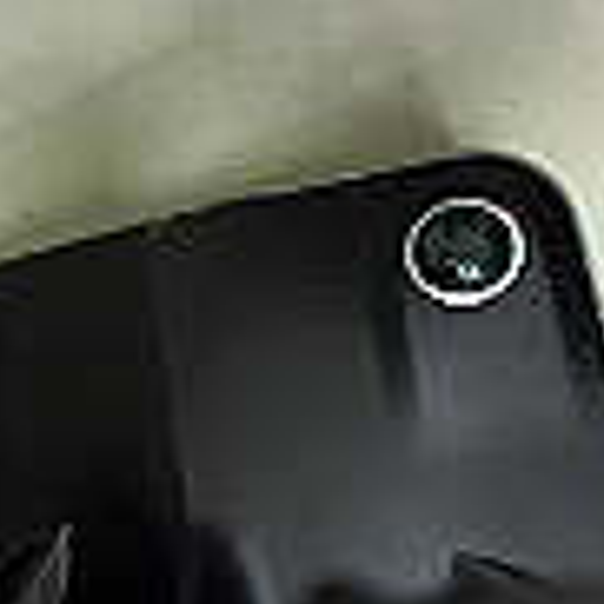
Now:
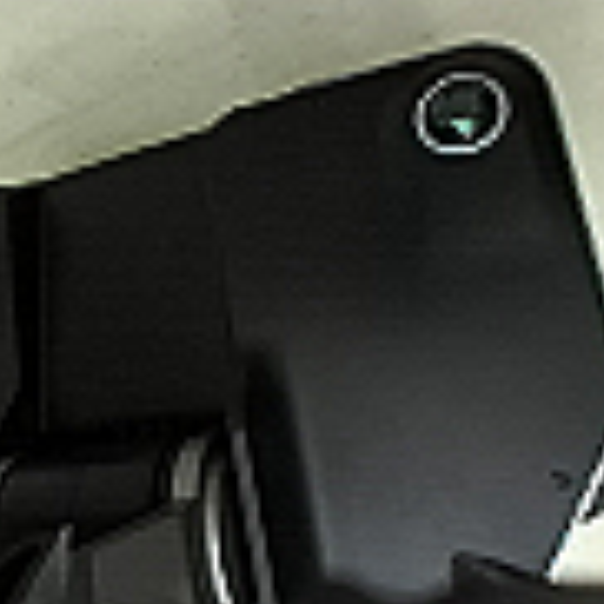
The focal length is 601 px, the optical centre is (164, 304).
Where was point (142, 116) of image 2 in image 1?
[92, 164]
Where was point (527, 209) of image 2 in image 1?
[545, 378]
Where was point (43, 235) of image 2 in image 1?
out of view
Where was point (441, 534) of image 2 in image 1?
out of view
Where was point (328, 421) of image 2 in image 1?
out of view
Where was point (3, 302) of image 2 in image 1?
out of view
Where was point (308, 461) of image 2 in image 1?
out of view
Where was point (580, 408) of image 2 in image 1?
out of view
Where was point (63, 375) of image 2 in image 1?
out of view
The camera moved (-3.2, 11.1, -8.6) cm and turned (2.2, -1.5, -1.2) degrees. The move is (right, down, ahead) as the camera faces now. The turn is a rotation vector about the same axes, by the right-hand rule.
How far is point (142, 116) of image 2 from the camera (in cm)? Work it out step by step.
Match in image 1: (92, 164)
Lens distortion: small
Without the rotation = (92, 164) rotated by (-2.2, 1.5, 1.2) degrees = (111, 187)
Shift in y = 187 − 116 = 71 px
Pixels from centre = 187 − 304 = -117 px
Depth = (focal length × move down − pixels from centre × move ahead) ÷ shift = (601 × 11.1 − (-117) × (-8.6)) ÷ 71 = (6671.1 − 1006.2) ÷ 71 = 5664.9 ÷ 71 = 79.8 cm
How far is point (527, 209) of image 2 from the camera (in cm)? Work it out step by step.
Match in image 1: (545, 378)
Lens distortion: small
Without the rotation = (545, 378) rotated by (-2.2, 1.5, 1.2) degrees = (568, 411)
Shift in y = 411 − 209 = 202 px
Pixels from centre = 411 − 304 = 107 px
Depth = (focal length × move down − pixels from centre × move ahead) ÷ shift = (601 × 11.1 − 107 × (-8.6)) ÷ 202 = (6671.1 − (-920.2)) ÷ 202 = 7591.3 ÷ 202 = 37.6 cm
